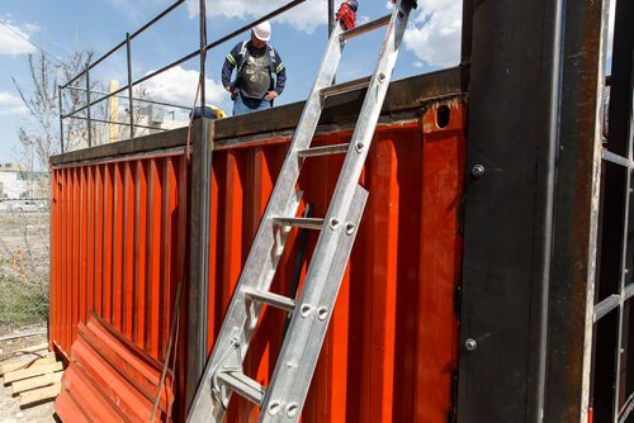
> Estimate depth: the ladder rung seen at x=271, y=299.
A: 330 cm
B: 766 cm
C: 503 cm
A: 330 cm
